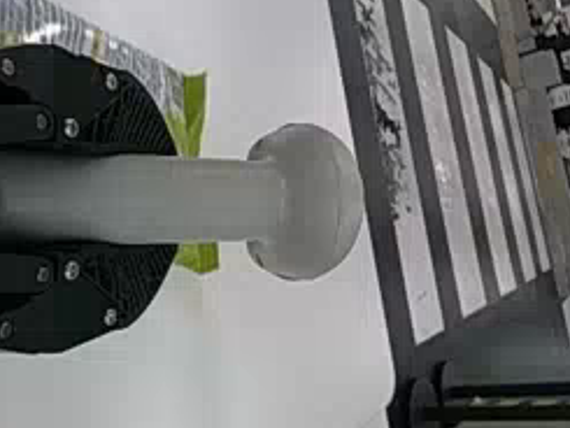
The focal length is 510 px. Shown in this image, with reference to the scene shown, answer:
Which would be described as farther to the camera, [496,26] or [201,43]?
[496,26]

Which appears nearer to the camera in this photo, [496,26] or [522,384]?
[522,384]

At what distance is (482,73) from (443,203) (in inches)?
91.75

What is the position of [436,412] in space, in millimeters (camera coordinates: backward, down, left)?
(-2218, 884, -674)

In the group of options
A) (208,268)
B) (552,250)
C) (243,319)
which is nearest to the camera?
(208,268)

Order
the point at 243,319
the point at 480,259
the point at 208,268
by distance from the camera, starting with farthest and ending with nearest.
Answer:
1. the point at 480,259
2. the point at 243,319
3. the point at 208,268

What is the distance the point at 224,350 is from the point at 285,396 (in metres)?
0.087

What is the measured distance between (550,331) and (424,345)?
3235 mm

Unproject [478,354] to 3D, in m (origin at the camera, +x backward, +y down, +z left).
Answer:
(-3.103, 0.886, -1.215)

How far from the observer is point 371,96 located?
8.457ft

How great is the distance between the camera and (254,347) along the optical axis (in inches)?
17.67

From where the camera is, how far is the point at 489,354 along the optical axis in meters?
3.299

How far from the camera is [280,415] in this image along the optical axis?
45.8cm

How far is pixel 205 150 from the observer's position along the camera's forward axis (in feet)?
1.463

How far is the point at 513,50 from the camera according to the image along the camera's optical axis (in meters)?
5.953

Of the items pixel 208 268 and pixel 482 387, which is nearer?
pixel 208 268

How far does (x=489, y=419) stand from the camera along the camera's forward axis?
6.795ft

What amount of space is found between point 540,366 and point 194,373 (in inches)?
189.57

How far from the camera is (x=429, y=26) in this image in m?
3.638

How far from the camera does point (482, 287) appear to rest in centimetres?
344.9

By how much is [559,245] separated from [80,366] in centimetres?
662.9

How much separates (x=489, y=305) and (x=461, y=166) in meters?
1.025

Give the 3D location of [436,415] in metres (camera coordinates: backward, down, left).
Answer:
(-2.215, 0.894, -0.673)
